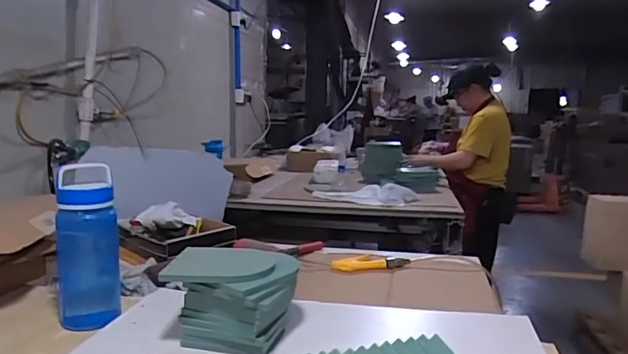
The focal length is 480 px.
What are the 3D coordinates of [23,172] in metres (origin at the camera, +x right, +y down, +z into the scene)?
(-0.942, -0.014, 1.559)

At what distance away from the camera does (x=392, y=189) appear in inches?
83.50

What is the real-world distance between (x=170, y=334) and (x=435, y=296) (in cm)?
68.3

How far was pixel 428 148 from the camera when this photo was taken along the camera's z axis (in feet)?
9.42

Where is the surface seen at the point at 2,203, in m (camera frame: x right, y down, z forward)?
(-0.776, 0.066, 1.199)

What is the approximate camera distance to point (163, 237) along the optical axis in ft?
4.35

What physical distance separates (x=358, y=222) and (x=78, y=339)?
1.99 meters

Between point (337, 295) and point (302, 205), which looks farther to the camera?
point (302, 205)

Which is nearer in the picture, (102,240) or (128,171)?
(102,240)

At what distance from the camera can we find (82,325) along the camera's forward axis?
34.92 inches

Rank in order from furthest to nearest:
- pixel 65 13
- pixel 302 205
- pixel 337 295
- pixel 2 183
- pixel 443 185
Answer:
pixel 443 185, pixel 302 205, pixel 65 13, pixel 2 183, pixel 337 295

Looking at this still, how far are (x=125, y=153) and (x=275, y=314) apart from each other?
1.21 meters

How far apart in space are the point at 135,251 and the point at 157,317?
1.335 feet

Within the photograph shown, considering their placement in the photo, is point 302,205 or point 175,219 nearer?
point 175,219

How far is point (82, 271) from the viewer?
0.92m

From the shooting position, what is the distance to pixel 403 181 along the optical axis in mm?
2364

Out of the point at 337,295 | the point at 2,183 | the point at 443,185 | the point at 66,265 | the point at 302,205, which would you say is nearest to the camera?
the point at 66,265

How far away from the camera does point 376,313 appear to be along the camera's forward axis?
0.94 m

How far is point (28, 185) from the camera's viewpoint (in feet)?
5.19

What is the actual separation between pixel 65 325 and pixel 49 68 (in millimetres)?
1123

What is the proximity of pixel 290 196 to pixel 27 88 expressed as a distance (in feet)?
3.79

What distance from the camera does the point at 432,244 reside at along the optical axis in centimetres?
218.0

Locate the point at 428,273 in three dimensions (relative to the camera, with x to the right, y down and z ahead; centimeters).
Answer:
(29.9, 24.9, 125.2)
